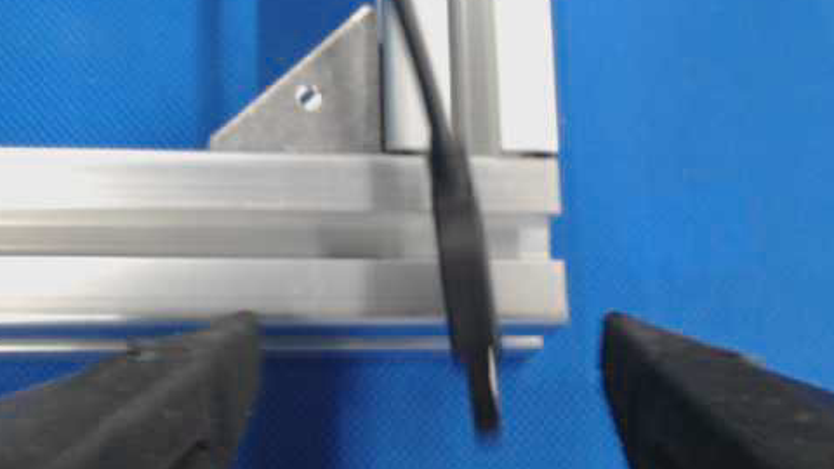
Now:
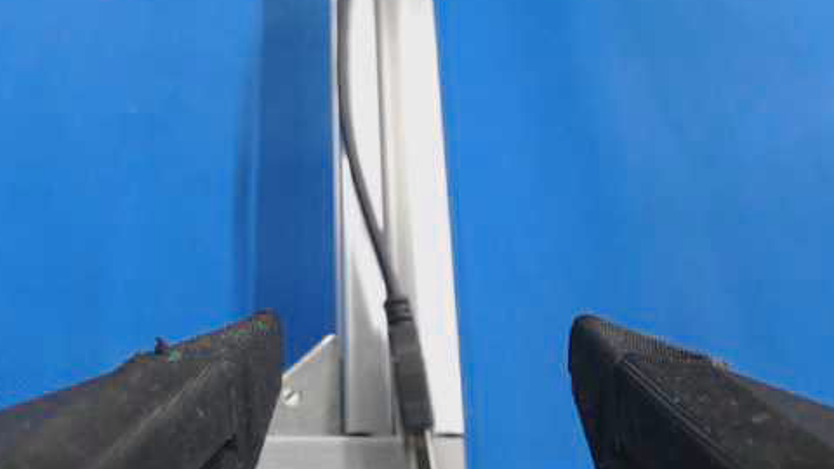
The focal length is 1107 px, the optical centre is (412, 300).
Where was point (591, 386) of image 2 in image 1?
on the gripper
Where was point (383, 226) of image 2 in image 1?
out of view
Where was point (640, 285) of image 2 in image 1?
out of view
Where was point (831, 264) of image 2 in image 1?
out of view
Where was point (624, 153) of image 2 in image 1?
out of view
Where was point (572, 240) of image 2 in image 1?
out of view
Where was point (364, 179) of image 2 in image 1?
out of view
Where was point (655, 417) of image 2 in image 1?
on the gripper
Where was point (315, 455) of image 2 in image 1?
[345, 182]
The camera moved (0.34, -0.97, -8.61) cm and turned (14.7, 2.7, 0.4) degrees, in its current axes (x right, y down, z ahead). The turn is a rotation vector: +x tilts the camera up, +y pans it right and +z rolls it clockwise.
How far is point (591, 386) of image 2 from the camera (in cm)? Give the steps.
Same point in image 1: it moves with the camera, so can't triangulate
Estimated depth ≈ 14.3 cm
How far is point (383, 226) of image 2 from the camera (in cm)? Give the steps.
Same point in image 1: out of view, so can't triangulate
Estimated depth ≈ 30.7 cm
